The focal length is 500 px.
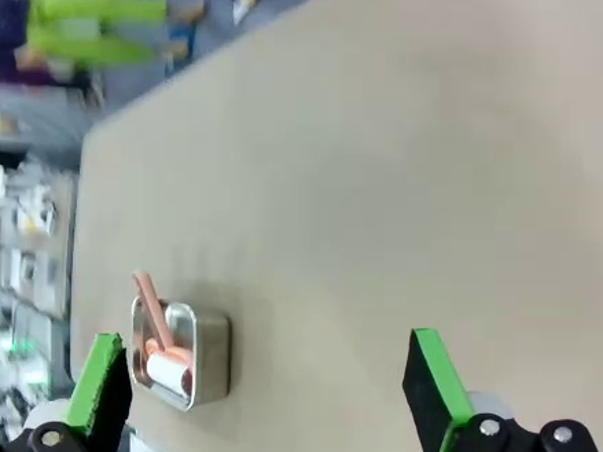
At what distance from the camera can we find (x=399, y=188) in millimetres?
424

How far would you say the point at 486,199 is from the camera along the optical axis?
36.0 cm

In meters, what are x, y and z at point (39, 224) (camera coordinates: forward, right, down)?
(2.187, -1.273, -0.002)

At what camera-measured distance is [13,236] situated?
266.8 centimetres

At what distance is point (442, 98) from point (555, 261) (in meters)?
0.165

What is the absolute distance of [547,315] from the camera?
1.032 ft

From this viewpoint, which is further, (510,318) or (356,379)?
(356,379)

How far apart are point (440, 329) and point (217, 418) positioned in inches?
13.61

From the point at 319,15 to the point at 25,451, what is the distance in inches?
20.63

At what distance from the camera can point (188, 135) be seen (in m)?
0.716

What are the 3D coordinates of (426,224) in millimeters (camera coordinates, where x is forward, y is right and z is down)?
(400, 103, -1)

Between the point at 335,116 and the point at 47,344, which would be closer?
the point at 335,116

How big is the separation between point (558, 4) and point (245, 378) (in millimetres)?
495

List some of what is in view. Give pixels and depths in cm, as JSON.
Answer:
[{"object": "table", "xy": [453, 153], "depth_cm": 38.5}, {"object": "pan", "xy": [212, 359], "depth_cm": 55.2}]

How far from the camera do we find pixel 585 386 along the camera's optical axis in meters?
0.286

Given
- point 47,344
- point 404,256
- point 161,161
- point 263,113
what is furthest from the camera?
point 47,344

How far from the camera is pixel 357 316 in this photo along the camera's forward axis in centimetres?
44.5

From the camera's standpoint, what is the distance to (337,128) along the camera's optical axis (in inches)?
19.20
